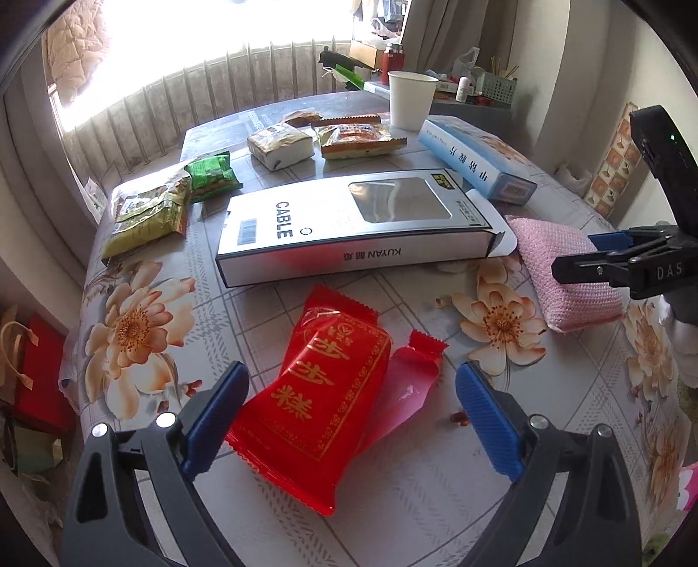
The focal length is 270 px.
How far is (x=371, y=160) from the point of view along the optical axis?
267mm

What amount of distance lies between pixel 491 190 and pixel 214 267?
9.35 inches

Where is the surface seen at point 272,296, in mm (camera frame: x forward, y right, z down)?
(165, -49, 2)

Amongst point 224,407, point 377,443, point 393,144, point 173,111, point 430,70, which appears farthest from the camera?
point 173,111

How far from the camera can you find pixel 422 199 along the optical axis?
18.5 centimetres

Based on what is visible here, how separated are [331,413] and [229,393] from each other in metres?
0.04

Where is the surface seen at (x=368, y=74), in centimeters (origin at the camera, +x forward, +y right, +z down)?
(101.4, 9.8, -110.2)

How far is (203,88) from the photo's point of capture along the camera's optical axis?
120.1 centimetres

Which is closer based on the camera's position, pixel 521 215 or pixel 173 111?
pixel 521 215

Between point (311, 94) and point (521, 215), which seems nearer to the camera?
point (521, 215)

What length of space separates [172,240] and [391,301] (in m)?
0.19

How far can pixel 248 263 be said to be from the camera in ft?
0.47

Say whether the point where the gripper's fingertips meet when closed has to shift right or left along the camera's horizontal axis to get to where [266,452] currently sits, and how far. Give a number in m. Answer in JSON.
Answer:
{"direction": "left", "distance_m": 0.030}

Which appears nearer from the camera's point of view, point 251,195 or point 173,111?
point 251,195

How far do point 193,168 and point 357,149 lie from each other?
0.576 feet

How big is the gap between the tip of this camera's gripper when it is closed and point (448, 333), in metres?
0.06

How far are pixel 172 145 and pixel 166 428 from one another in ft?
6.99

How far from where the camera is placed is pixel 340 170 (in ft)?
0.83

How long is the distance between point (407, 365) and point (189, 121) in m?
2.08

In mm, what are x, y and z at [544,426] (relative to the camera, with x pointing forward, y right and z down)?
(60, 62, 42)

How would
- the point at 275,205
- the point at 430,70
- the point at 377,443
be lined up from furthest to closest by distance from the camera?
the point at 430,70
the point at 275,205
the point at 377,443

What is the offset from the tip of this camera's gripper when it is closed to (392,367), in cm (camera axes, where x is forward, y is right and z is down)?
(0.2, 2.2, 0.3)

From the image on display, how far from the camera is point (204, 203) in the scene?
22.6 centimetres

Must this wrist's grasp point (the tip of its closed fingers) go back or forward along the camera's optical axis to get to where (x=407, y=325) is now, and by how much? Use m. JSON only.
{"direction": "forward", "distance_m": 0.023}

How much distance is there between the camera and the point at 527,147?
0.94 meters

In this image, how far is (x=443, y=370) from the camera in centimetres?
13.8

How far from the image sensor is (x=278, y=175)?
24.9 centimetres
